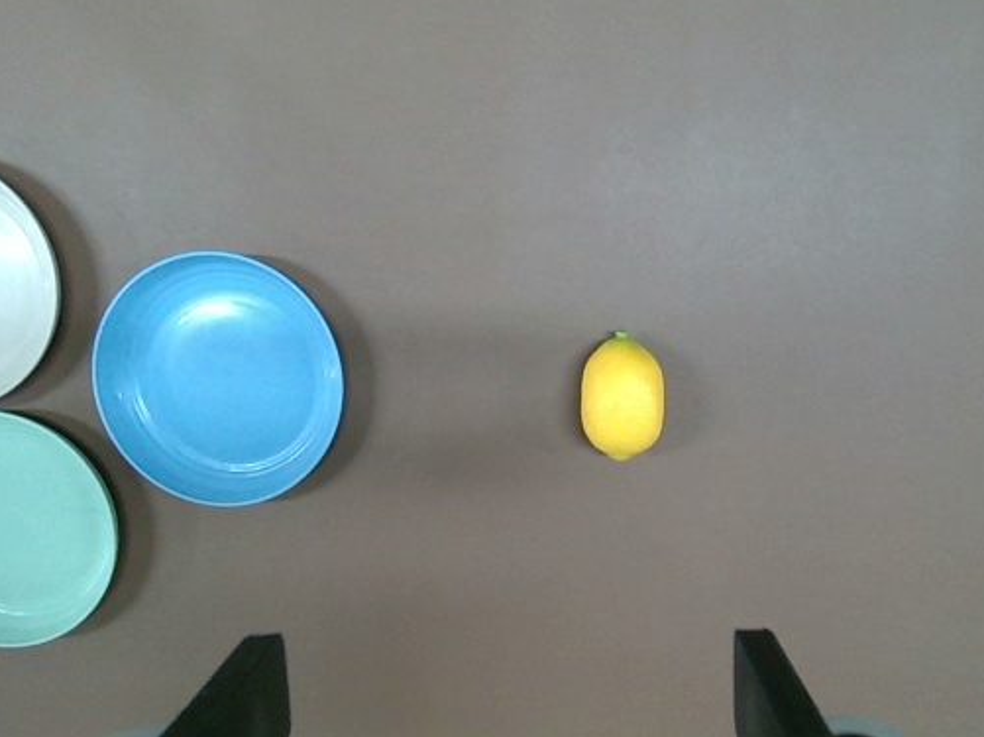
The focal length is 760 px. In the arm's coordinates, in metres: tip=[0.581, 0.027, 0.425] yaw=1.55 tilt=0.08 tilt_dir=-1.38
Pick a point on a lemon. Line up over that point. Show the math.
Lemon: at (621, 390)
Going straight down, the gripper lands at: (583, 376)
Gap right in the picture ≈ 0.027 m
Gap up in the picture ≈ -0.006 m
Picture right, in the arm's axes = (cos(yaw), sin(yaw)) = (cos(1.55), sin(1.55)) = (0.021, 1.000)
Picture up, in the arm's axes = (-sin(yaw), cos(yaw)) = (-1.000, 0.021)
Move = gap right × picture right + gap up × picture up = 0.027 × (0.021, 1.000) + (-0.006) × (-1.000, 0.021) = (0.007, 0.027) m
Target = tip + move = (0.581, 0.027) + (0.007, 0.027) = (0.588, 0.054) m
Length of the move = √(0.007² + 0.027²) = 0.028 m
Already lined up (within 0.02 m)? 0.028 ≥ 0.02, so no
